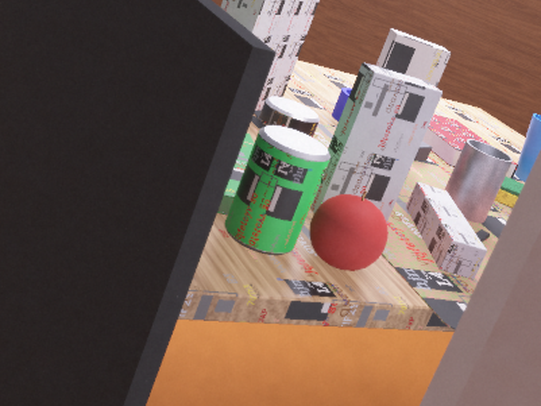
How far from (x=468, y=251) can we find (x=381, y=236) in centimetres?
16.1

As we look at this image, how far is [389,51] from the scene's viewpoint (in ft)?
4.051

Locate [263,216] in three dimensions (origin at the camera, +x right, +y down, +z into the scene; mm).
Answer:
(-6, 13, 812)

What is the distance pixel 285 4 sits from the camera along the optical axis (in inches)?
47.00

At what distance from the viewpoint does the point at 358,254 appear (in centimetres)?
82.3

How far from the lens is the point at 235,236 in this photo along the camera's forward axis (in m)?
0.830

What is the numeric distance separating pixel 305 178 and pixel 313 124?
0.432 meters

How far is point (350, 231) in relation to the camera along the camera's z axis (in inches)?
32.16

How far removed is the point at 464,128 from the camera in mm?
1573

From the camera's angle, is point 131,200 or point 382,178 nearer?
point 131,200

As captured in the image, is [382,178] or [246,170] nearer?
[246,170]

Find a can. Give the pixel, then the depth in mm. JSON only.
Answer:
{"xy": [289, 115], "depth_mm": 1203}

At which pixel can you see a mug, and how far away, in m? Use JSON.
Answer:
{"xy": [478, 178], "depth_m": 1.135}

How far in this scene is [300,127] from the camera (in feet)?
3.971

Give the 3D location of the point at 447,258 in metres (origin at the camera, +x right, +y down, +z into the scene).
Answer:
(0.199, 0.063, 0.943)

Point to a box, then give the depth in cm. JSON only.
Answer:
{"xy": [378, 136], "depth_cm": 94.2}

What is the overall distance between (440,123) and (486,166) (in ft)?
1.384

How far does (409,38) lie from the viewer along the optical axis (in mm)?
1226

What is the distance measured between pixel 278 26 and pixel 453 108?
0.812 m
